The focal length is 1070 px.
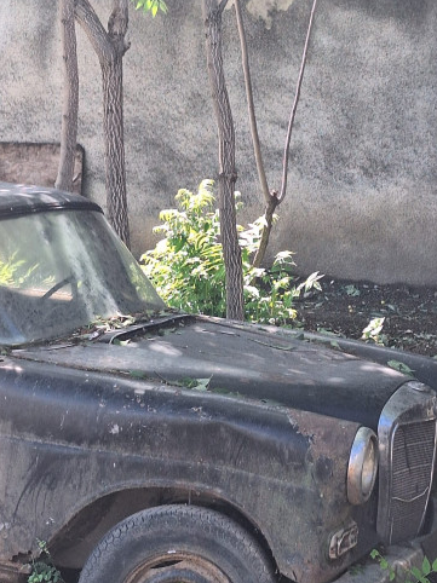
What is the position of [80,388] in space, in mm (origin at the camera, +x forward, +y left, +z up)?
(3796, 487, -343)

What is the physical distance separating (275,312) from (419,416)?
327cm

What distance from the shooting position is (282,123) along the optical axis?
9.62 meters

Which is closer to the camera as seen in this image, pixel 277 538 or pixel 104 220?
pixel 277 538

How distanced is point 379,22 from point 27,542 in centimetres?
671

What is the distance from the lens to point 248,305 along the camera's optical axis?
285 inches

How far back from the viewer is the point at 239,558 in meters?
3.56

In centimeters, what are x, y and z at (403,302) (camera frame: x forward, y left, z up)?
(921, -160, -10)

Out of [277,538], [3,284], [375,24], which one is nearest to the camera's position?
[277,538]

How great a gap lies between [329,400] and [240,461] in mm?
522

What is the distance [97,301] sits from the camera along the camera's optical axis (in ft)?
14.9

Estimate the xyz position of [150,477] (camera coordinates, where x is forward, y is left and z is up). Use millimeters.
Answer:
(3660, 230, -631)

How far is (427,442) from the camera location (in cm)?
416

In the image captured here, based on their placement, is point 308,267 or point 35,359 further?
point 308,267

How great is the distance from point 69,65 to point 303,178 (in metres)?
3.39

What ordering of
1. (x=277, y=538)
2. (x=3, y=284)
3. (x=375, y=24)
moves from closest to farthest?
(x=277, y=538), (x=3, y=284), (x=375, y=24)

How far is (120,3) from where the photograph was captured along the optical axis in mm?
6661

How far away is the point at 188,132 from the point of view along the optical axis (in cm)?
983

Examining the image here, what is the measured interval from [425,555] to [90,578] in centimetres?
123

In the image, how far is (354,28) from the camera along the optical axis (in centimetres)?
938

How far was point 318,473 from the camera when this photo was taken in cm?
352

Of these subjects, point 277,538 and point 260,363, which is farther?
point 260,363

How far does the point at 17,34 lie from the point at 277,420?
24.6 ft
